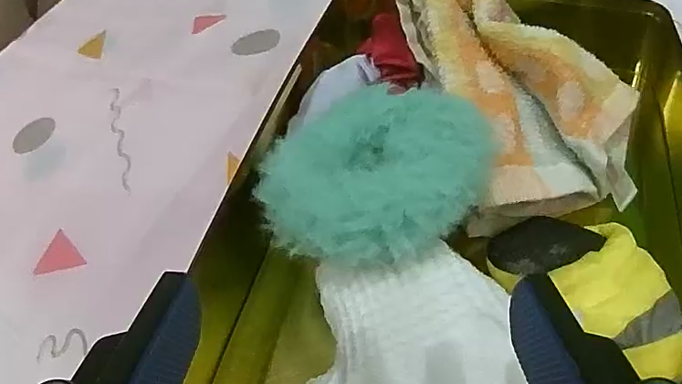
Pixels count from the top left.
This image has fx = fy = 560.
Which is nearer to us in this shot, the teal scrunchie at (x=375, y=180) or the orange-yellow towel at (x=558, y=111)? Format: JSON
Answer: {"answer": "teal scrunchie"}
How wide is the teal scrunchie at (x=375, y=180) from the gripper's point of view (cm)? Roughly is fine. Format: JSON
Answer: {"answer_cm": 8}
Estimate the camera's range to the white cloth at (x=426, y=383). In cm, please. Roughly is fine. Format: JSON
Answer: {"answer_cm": 15}
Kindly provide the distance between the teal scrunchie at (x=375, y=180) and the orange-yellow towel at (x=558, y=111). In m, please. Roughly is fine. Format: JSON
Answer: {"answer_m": 0.09}
